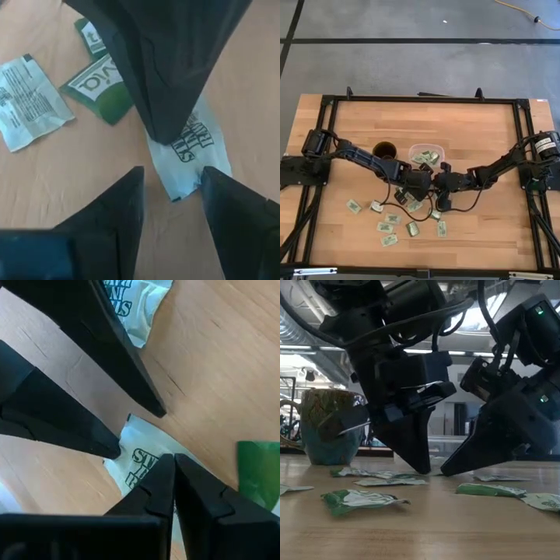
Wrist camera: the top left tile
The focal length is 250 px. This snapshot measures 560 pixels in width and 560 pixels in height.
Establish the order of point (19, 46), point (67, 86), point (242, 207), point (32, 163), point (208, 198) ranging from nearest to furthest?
point (242, 207), point (208, 198), point (32, 163), point (67, 86), point (19, 46)

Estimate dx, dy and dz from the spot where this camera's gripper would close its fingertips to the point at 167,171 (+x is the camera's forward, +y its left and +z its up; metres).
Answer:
(0.003, 0.004, 0.004)

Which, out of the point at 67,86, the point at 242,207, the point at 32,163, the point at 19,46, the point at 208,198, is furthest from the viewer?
the point at 19,46

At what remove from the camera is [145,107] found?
103mm

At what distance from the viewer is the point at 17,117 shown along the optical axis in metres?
0.132

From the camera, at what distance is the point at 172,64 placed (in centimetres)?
8.1

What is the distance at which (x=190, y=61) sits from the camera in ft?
0.281

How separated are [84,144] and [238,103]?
0.268ft

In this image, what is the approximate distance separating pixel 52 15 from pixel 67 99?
8.0cm

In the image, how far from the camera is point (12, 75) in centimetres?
14.8

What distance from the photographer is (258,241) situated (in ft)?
0.206

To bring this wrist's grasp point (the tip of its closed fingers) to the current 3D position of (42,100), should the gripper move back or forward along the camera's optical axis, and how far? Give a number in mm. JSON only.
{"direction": "forward", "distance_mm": 29}

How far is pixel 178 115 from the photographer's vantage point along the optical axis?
10.3 cm

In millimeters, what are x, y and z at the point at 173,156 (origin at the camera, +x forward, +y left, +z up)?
(114, -15, -8)

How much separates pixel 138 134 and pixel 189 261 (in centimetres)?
6.0

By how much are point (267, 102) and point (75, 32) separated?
0.412ft

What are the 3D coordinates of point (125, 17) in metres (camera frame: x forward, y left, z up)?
(0.084, 0.005, 0.041)

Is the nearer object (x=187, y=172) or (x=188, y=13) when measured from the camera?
(x=188, y=13)

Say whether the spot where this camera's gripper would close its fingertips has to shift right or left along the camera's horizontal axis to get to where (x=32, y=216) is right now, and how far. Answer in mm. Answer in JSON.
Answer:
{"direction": "left", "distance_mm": 60}

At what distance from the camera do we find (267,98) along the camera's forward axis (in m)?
0.131

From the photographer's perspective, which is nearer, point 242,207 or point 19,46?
point 242,207

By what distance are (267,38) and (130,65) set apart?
0.111 meters

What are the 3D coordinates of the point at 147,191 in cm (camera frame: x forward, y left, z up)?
(10.8, -0.3, -2.2)

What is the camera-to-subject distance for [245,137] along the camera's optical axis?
119 mm

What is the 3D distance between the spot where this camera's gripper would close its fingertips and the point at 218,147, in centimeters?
2.6

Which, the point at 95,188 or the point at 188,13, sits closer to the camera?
the point at 188,13
